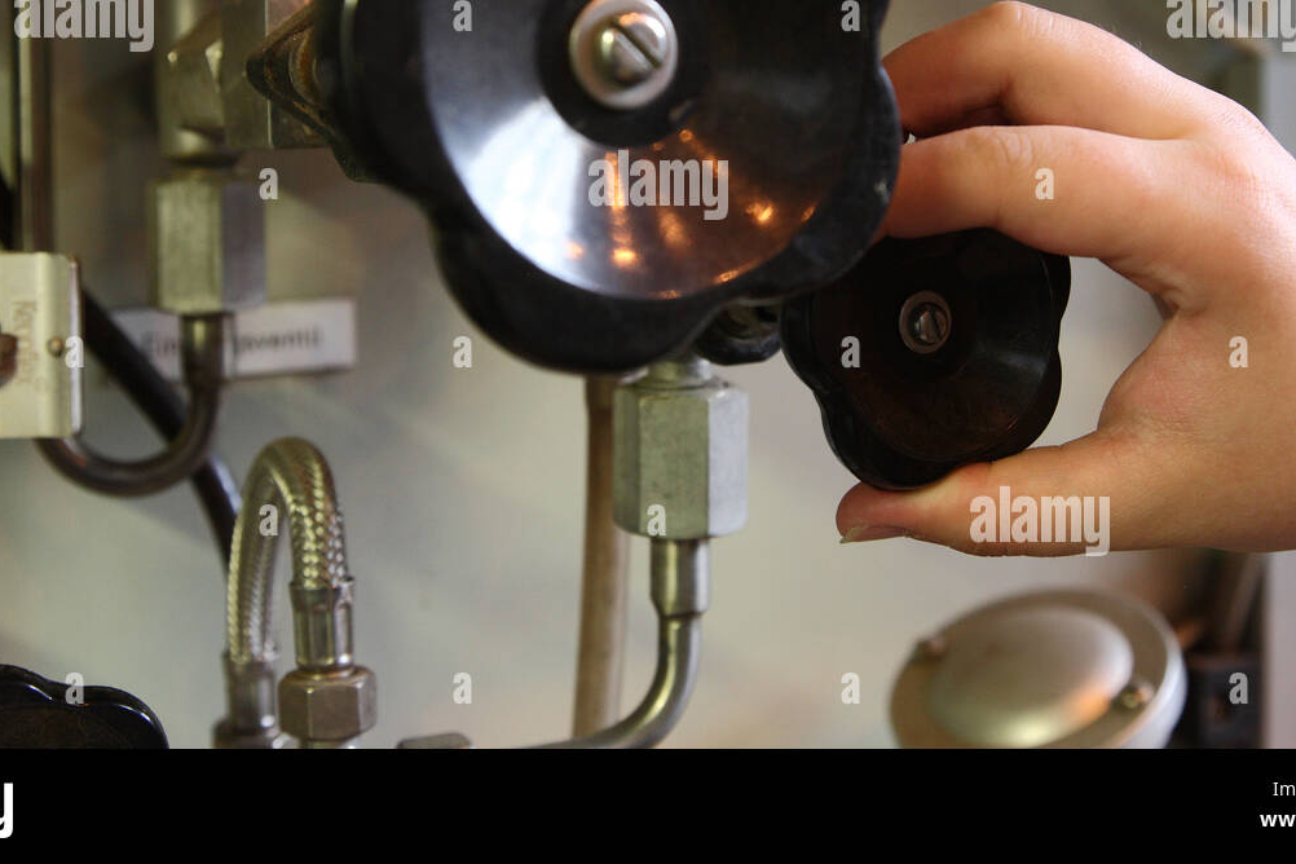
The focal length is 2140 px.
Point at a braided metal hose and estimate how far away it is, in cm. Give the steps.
Position in the image: (312, 607)
Opposite edges: (286, 439), (299, 741)
Size in pixels = √((299 - 286)² + (741 - 439)²) = 302 px
Actual size ≈ 5.0 cm
Depth = focal length · actual size / size in pixels = 2140 · 5.0 / 302 = 35.4 cm
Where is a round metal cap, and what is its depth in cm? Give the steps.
Position in the image: (1044, 678)
Opposite edges: (893, 691), (1181, 661)
Size in pixels = √((1181 - 893)² + (691 - 661)²) = 290 px
Actual size ≈ 6.2 cm
Depth = focal length · actual size / size in pixels = 2140 · 6.2 / 290 = 45.8 cm
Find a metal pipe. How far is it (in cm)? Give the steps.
Position in the image: (602, 578)
Opposite edges: (598, 730), (602, 377)
Size in pixels = √((602 - 598)² + (730 - 377)²) = 353 px
Actual size ≈ 6.9 cm
Depth = focal length · actual size / size in pixels = 2140 · 6.9 / 353 = 41.8 cm
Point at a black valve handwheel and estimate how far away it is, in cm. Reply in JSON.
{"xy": [622, 48], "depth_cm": 26.7}
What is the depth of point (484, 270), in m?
0.26
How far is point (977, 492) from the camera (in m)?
0.30
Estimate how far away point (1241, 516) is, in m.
0.32
